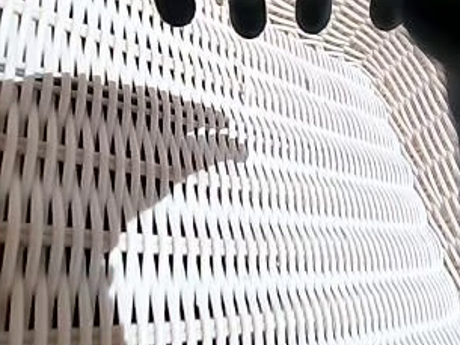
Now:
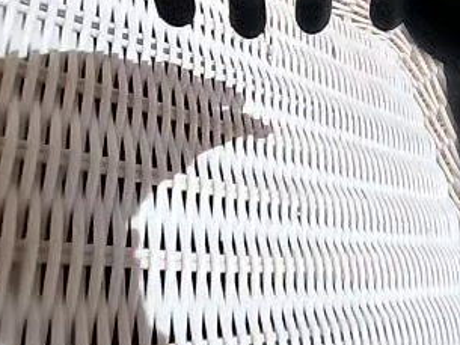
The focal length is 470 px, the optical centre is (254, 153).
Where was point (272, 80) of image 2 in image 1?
[245, 120]
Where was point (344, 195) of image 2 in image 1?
[323, 235]
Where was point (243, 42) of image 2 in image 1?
[215, 84]
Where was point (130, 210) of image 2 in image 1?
[99, 281]
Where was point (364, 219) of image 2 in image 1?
[344, 258]
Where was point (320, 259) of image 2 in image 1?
[301, 310]
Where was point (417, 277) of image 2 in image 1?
[400, 315]
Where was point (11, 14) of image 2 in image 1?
out of view
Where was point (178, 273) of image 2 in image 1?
out of view
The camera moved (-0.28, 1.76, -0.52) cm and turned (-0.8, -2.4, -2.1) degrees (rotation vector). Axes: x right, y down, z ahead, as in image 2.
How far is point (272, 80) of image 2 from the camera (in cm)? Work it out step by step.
Match in image 1: (245, 120)
Lens distortion: small
Without the rotation = (245, 120) rotated by (0.8, 2.4, 2.1) degrees = (266, 113)
Parallax in y = 113 - 80 = 33 px
Pixels from centre = 113 - 153 = -40 px
Depth = (focal length × move down - pixels from centre × move ahead) / parallax = (470 × 1.76 - (-40) × (-0.52)) / 33 = (827.2 - 20.8) / 33 = 806.4 / 33 = 24.4 cm
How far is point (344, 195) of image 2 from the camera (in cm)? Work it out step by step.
Match in image 1: (323, 235)
Lens distortion: small
Without the rotation = (323, 235) rotated by (0.8, 2.4, 2.1) degrees = (340, 232)
Parallax in y = 232 - 195 = 37 px
Pixels from centre = 232 - 153 = 79 px
Depth = (focal length × move down - pixels from centre × move ahead) / parallax = (470 × 1.76 - 79 × (-0.52)) / 37 = (827.2 - (-41.08)) / 37 = 868.28 / 37 = 23.5 cm
